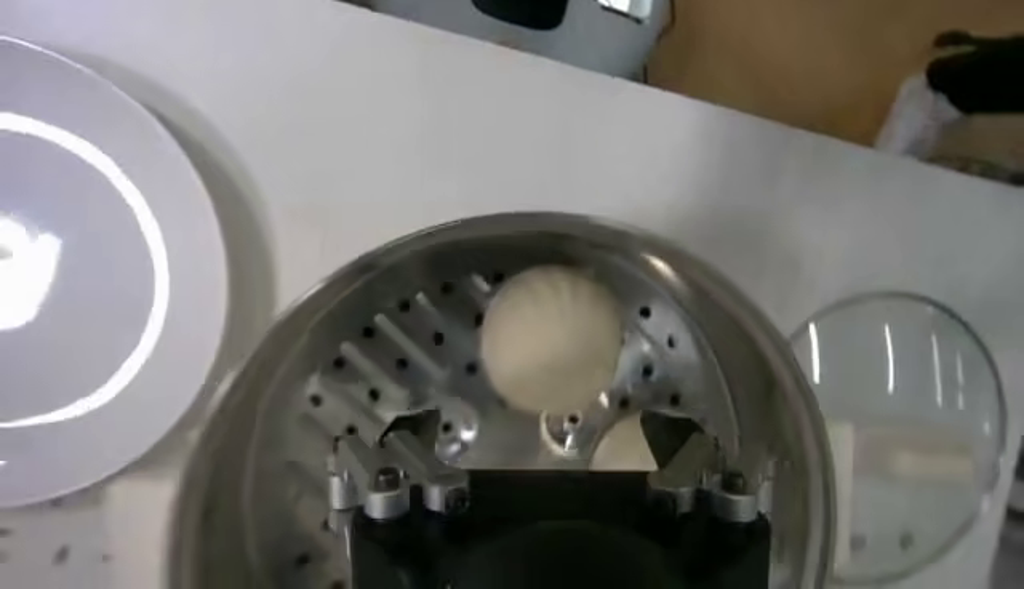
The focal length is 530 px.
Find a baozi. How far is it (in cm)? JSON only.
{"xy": [552, 336], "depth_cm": 25.2}
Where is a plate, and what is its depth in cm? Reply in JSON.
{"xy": [80, 320], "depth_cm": 38.2}
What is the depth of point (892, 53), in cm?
131.4
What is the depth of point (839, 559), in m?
0.510
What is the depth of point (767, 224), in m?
0.479
